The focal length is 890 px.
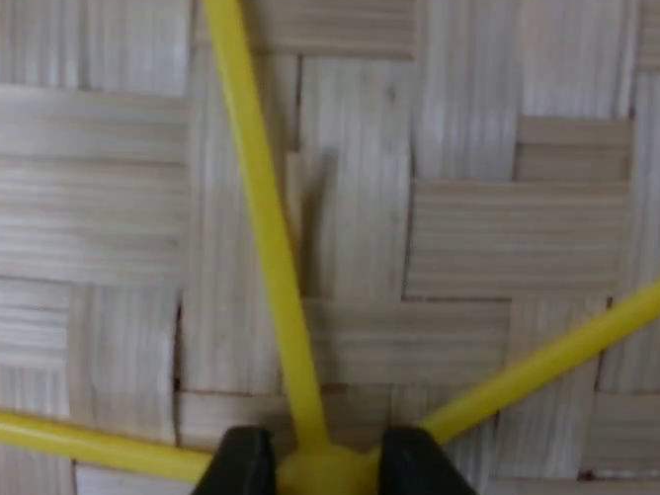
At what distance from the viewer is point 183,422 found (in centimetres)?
12.1

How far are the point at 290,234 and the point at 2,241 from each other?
37 mm

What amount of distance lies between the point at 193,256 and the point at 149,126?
0.017 m

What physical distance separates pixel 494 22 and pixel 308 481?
61 mm

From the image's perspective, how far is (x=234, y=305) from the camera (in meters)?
0.117

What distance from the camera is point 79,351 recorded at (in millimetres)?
119

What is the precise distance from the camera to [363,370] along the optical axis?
0.389 ft

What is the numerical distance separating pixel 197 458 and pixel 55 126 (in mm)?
48

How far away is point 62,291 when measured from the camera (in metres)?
0.116

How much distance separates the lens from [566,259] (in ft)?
0.384

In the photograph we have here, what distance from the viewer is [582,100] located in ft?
0.369

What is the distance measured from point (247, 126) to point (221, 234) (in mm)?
15

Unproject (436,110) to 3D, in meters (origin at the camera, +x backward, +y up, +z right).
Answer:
(-0.111, 0.017, 0.013)

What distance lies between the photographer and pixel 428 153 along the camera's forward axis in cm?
11.2

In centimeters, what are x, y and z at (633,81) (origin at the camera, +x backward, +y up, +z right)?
(-11.2, 2.0, 3.7)

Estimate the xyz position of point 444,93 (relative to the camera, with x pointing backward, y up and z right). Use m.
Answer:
(-0.111, 0.019, 0.014)

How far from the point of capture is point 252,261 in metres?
0.115

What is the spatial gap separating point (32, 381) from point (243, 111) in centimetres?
4.8
